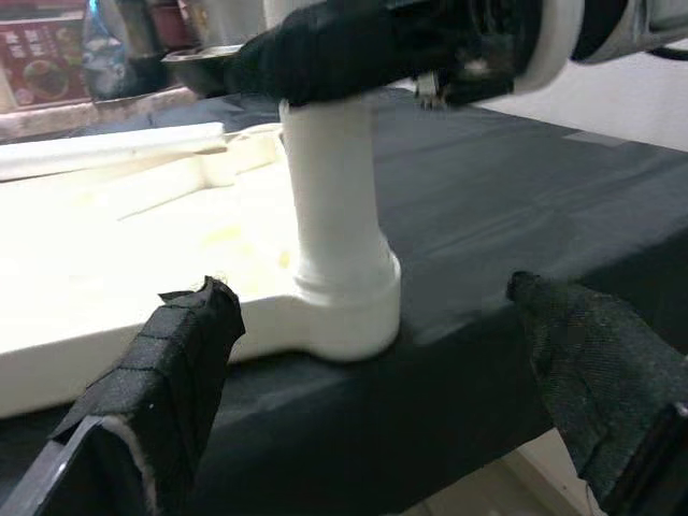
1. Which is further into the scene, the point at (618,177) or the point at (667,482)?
The point at (618,177)
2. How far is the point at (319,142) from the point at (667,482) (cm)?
Around 13.0 cm
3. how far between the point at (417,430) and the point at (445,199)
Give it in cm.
Around 20.0 cm
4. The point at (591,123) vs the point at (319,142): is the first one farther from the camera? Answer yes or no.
Yes
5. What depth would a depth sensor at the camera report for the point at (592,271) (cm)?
Around 23.7 cm
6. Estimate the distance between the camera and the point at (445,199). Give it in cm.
Around 34.7 cm
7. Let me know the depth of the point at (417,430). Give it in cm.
Around 19.8 cm
